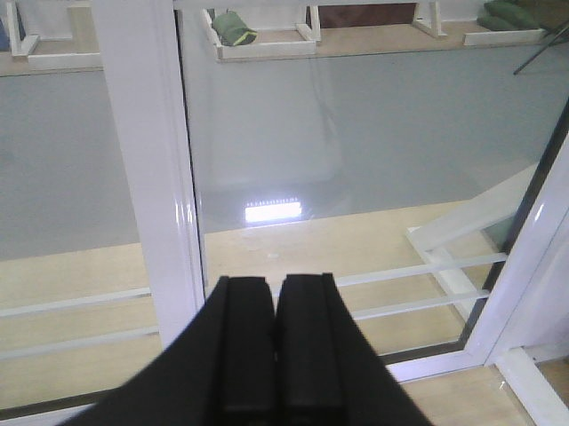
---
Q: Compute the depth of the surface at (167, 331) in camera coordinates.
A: 73.2 centimetres, roughly.
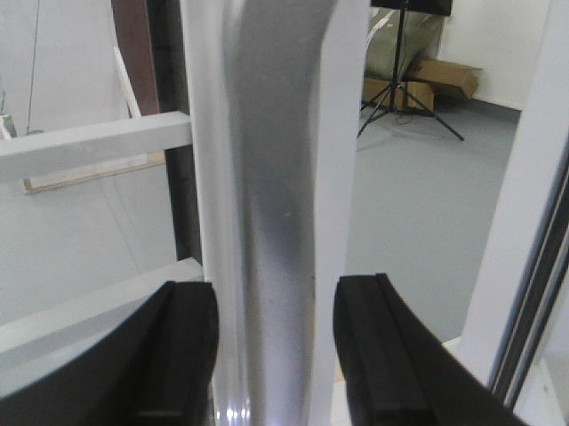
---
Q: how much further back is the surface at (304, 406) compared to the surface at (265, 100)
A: Depth difference is 7.4 centimetres.
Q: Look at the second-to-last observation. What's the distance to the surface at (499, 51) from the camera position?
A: I'd say 58.3 centimetres.
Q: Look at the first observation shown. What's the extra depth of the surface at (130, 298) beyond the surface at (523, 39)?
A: The surface at (130, 298) sits 14.5 centimetres further back.
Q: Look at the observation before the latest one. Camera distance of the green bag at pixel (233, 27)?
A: Estimated at 48.6 centimetres.
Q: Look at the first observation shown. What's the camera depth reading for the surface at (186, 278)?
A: Maybe 66.7 centimetres.
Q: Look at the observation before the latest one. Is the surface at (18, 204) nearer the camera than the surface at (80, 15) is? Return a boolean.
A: False
